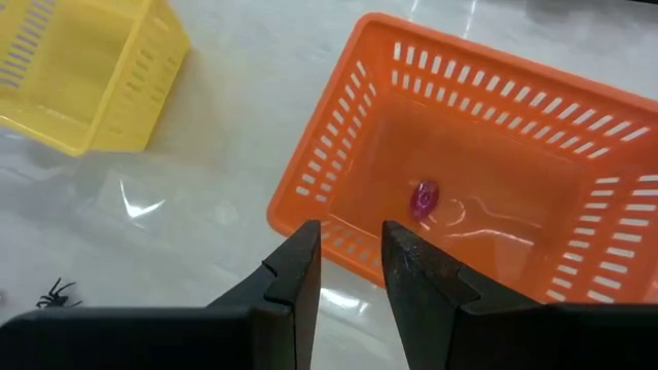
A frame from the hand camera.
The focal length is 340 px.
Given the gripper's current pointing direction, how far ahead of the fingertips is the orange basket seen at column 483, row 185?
8.3 cm
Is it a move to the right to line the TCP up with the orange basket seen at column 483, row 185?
yes
